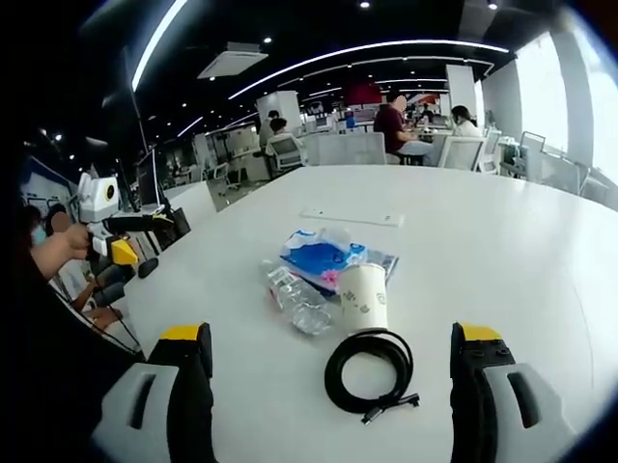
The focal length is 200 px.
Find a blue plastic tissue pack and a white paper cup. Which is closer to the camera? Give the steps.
Blue plastic tissue pack: pixel (323, 258), depth ≈ 35.0 cm
White paper cup: pixel (364, 297), depth ≈ 23.8 cm
Comparison: 23.8 < 35.0
Closer to the camera: white paper cup
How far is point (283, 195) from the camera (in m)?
0.838
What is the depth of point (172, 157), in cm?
419.2
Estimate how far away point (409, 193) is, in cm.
64.1
